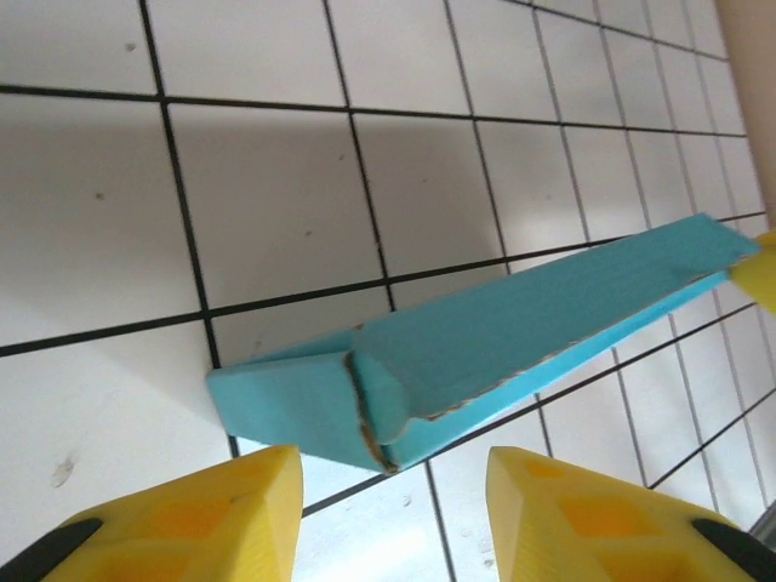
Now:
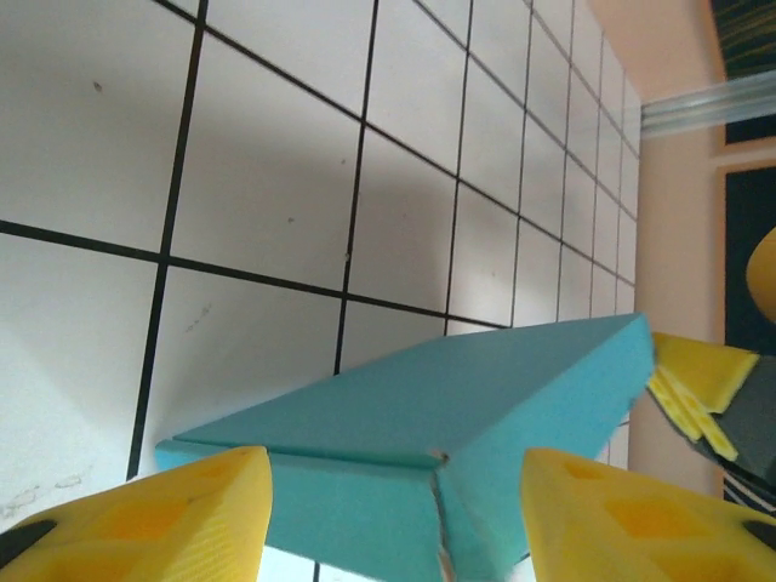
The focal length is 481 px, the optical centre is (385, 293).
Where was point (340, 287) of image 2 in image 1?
[379, 276]
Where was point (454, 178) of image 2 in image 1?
[469, 120]
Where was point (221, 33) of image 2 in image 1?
[185, 97]
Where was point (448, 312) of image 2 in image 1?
[506, 255]
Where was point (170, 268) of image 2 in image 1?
[214, 320]
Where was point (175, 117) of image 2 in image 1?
[171, 190]
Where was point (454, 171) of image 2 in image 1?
[466, 112]
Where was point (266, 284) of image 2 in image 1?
[305, 300]
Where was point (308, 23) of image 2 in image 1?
[261, 44]
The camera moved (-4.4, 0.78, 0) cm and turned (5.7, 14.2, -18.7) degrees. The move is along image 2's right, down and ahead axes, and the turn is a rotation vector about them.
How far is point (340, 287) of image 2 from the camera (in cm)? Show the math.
Match in image 1: (379, 276)
Lens distortion: small
Without the rotation = (379, 276) rotated by (-5.7, -14.2, 18.7) degrees = (257, 303)
Disparity in x = 257 - 340 = -83 px
Pixels from centre = 257 - 385 = -128 px
Depth = (focal length × move right - pixels from centre × move ahead) / disparity = (481 × (-4.4) - (-128) × 0) / (-83) = (-2116.4 - 0) / (-83) = -2116.4 / (-83) = 25.5 cm
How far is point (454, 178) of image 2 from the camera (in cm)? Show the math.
Match in image 1: (469, 120)
Lens distortion: small
Without the rotation = (469, 120) rotated by (-5.7, -14.2, 18.7) degrees = (391, 190)
Disparity in x = 391 - 454 = -63 px
Pixels from centre = 391 - 385 = 6 px
Depth = (focal length × move right - pixels from centre × move ahead) / disparity = (481 × (-4.4) - 6 × 0) / (-63) = (-2116.4 - 0) / (-63) = -2116.4 / (-63) = 33.6 cm
